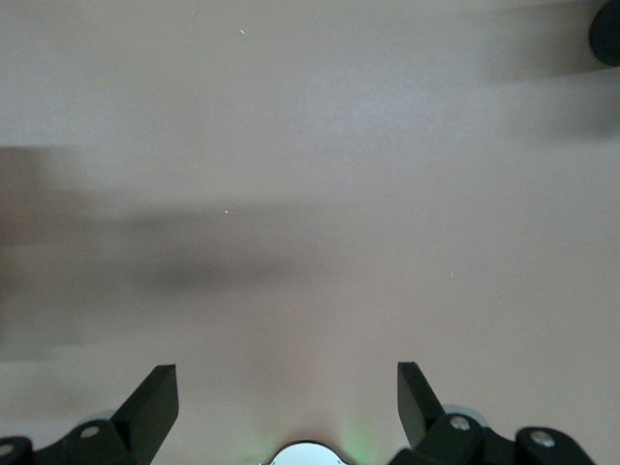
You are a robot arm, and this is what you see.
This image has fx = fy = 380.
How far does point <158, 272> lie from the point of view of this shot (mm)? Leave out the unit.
647
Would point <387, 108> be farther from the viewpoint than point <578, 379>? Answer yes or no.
no
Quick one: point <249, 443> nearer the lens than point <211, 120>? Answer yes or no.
no
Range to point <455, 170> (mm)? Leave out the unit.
591
